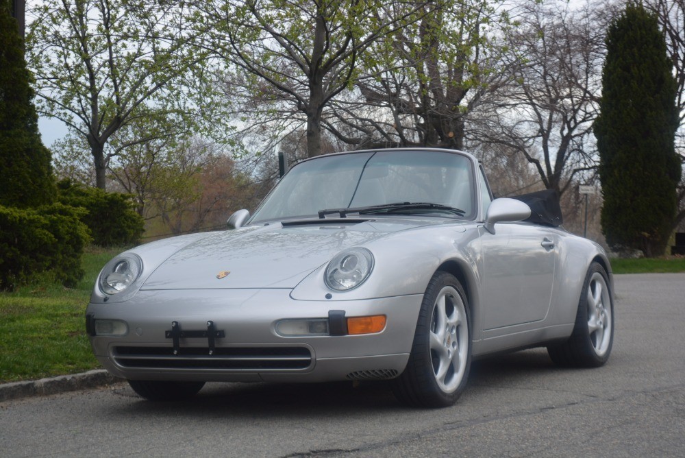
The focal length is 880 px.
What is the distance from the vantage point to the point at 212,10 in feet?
53.7

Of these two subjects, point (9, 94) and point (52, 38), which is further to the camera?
point (52, 38)

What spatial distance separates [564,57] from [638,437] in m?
29.8

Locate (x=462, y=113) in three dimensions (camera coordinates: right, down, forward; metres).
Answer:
(3.05, -2.95, 22.55)

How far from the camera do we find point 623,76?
27.6 metres

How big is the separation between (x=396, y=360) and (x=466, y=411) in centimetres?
58

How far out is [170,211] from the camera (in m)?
50.8

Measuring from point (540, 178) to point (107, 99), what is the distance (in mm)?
18031

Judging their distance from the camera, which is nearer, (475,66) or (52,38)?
(475,66)

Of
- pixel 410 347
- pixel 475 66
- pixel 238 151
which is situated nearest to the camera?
pixel 410 347

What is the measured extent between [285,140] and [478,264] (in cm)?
2090

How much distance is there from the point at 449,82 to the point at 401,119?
6294mm

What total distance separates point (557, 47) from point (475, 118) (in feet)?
29.2

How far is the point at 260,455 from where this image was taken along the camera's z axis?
3701 mm

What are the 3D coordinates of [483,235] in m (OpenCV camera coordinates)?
(0.87, 0.04, 5.43)

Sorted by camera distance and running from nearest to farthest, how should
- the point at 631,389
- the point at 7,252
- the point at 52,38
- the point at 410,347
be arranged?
the point at 410,347, the point at 631,389, the point at 7,252, the point at 52,38

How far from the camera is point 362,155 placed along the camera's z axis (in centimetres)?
614

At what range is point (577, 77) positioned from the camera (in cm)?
3253

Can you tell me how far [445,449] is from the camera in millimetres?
3783

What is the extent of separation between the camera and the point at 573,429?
421cm

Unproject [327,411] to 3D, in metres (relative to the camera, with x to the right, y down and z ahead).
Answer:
(-0.08, 0.97, 4.73)

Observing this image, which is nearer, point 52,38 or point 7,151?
point 7,151

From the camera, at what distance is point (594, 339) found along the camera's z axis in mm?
6664
